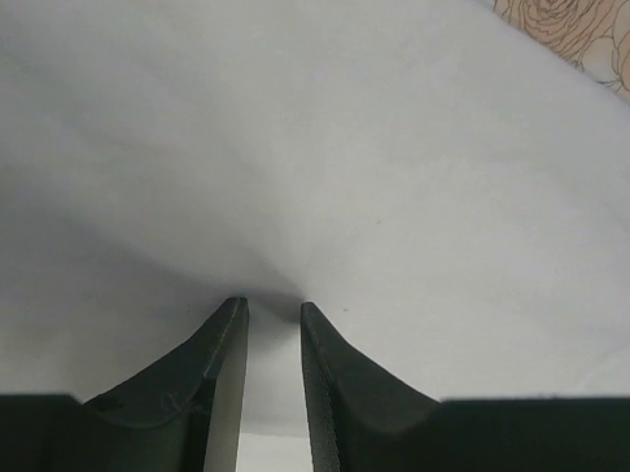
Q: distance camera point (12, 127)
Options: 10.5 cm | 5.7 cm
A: 10.5 cm
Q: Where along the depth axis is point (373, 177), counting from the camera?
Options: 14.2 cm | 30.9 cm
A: 14.2 cm
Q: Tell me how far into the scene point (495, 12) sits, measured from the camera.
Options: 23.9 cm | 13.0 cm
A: 13.0 cm
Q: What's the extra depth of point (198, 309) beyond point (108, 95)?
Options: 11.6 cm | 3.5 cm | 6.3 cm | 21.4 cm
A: 3.5 cm
